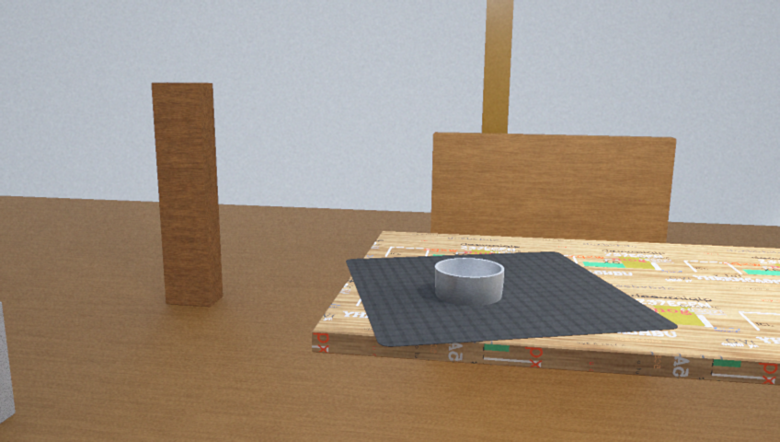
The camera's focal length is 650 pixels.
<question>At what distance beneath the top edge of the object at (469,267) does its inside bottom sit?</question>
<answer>4 cm</answer>
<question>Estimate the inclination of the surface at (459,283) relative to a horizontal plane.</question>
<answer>89°</answer>
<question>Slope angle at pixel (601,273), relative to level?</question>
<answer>1°</answer>
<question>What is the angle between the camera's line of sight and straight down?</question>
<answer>78°</answer>
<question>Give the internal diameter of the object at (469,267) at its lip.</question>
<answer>9 cm</answer>
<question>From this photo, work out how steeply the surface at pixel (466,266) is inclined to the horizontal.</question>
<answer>89°</answer>
